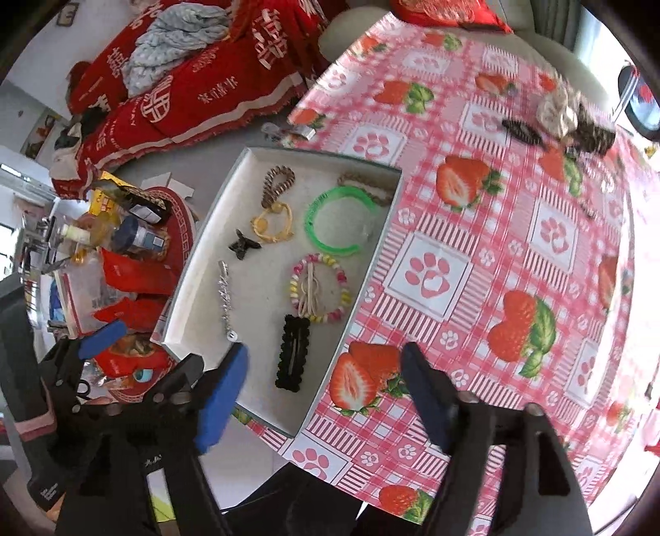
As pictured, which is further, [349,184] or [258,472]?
[258,472]

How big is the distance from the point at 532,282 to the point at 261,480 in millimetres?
1102

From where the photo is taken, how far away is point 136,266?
49.5 cm

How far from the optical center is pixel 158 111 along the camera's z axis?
2.839ft

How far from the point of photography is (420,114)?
10.85 inches

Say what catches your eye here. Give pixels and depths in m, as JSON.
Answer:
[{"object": "strawberry tablecloth", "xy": [516, 256], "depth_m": 0.215}]

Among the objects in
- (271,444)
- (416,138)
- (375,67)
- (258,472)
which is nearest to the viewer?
(271,444)

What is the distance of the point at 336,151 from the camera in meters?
0.300

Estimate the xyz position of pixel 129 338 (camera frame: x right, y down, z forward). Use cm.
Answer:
(-49.1, 14.4, 49.4)

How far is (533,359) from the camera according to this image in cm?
18.9

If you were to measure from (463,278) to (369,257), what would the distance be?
0.101m

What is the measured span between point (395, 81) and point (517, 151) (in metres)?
0.215

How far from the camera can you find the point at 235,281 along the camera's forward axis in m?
0.295

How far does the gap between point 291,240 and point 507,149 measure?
310 millimetres

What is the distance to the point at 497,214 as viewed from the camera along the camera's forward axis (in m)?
0.228

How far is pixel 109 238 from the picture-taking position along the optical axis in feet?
1.699

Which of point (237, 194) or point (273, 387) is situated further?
point (237, 194)

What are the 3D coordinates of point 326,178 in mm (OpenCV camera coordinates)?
(4, -123, 286)
